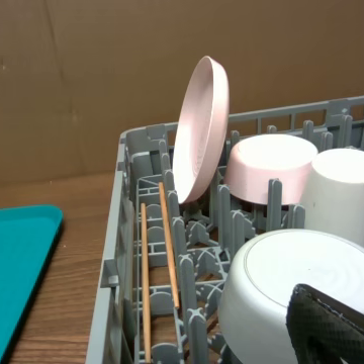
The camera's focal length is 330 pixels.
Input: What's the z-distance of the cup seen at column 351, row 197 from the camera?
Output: 11.7 inches
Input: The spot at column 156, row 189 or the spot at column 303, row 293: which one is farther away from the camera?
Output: the spot at column 156, row 189
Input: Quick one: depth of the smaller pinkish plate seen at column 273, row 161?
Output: 15.2 inches
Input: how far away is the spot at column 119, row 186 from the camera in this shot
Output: 13.6 inches
